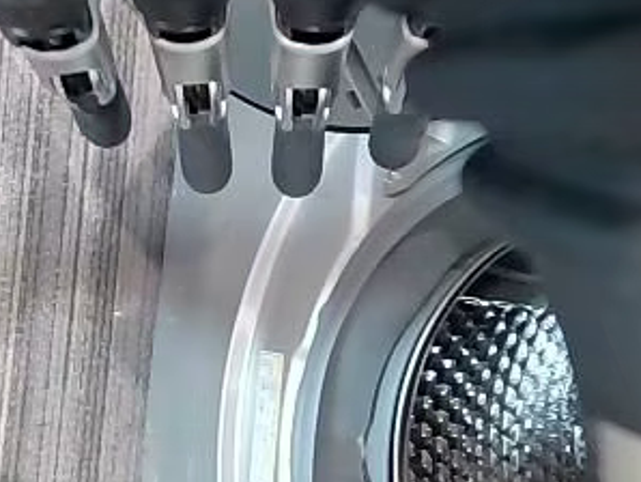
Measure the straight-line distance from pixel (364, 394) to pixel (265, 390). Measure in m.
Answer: About 0.065 m.
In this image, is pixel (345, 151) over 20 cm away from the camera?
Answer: yes
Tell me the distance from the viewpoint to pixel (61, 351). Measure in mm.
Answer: The depth is 589 mm.
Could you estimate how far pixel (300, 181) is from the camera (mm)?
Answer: It's roughly 182 mm from the lens.
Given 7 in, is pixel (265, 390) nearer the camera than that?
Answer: no
